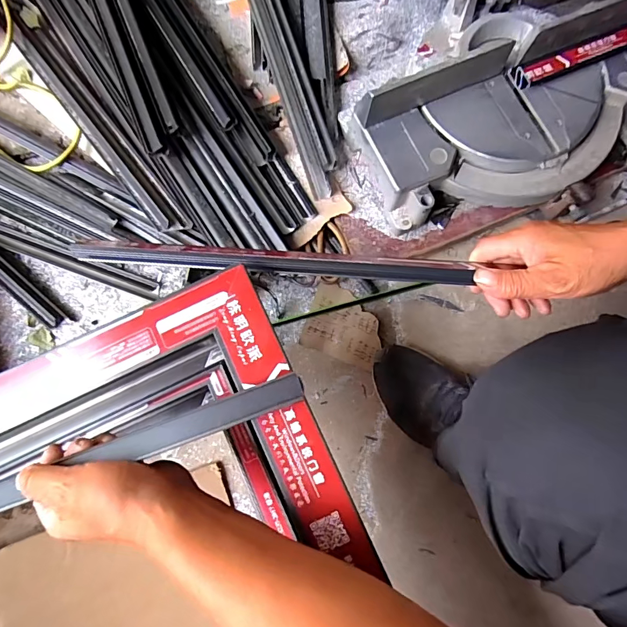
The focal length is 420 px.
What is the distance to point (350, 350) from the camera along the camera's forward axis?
650mm

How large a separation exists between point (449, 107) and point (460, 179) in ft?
0.347

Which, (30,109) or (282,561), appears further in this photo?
(30,109)

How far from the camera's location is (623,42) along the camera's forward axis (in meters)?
0.634

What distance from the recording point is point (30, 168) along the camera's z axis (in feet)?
2.185

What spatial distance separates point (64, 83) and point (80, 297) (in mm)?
352

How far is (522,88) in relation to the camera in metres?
0.631

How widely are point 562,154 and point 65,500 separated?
2.384 ft

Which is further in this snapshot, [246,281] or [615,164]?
[615,164]

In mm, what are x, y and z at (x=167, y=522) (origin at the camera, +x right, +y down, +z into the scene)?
(-105, 151, 306)

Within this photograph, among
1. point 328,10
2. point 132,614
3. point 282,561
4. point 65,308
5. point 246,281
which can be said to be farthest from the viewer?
point 328,10

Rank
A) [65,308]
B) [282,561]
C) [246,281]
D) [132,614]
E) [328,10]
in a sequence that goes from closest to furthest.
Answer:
[282,561], [246,281], [132,614], [65,308], [328,10]

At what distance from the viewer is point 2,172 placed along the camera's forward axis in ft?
2.144

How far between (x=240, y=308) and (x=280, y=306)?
0.277 metres

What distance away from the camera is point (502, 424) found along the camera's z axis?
0.201 m

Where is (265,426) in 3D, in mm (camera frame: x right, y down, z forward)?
(-41, 97, 364)

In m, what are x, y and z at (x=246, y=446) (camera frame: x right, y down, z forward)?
(-0.069, 0.138, 0.439)

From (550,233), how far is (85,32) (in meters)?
0.757

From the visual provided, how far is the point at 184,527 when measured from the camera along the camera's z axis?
0.998ft

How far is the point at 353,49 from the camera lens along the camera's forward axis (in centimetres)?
72.8

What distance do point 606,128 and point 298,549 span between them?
0.721m

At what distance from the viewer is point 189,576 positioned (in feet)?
0.937

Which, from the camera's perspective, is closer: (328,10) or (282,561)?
(282,561)
